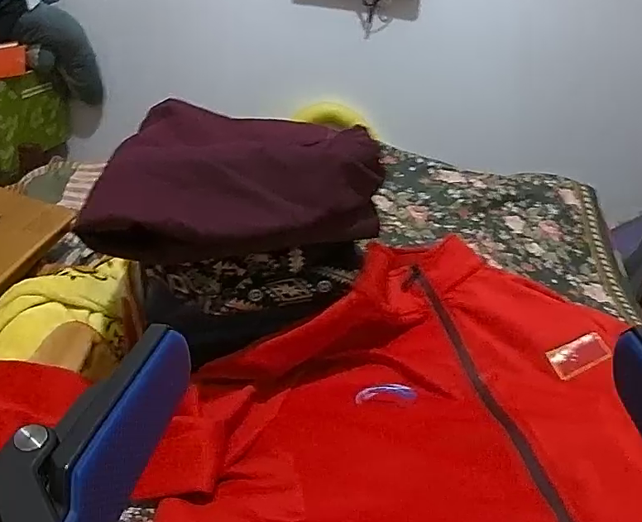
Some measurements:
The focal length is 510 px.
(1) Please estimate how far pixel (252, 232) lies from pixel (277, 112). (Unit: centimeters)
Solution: 128.7
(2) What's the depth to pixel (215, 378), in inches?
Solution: 19.1
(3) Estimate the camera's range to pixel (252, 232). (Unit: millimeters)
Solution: 435
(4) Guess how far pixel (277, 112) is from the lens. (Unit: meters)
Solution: 1.632
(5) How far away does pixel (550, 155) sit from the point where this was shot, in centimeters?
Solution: 158.6
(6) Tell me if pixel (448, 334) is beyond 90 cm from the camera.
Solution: no
